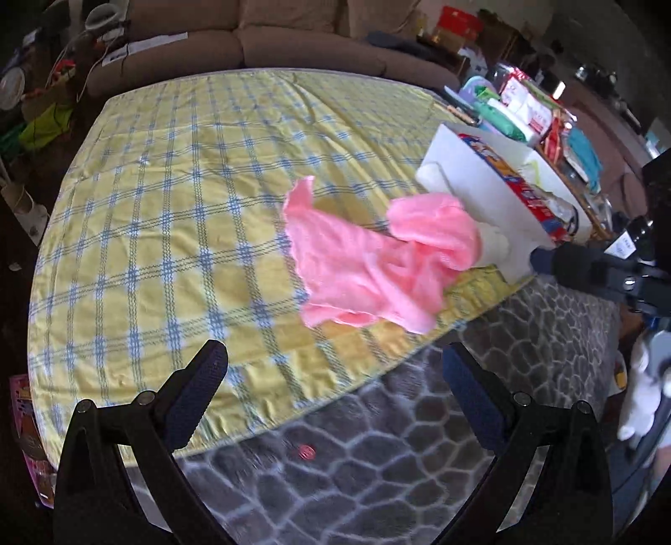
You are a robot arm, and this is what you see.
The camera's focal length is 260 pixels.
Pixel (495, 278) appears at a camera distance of 22.9 cm.
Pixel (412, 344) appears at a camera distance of 17.3 cm.
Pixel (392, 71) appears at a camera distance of 93.5 cm.
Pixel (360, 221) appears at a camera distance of 21.9 cm.
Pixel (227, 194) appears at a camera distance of 20.1 cm.
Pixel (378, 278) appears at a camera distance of 15.9 cm.
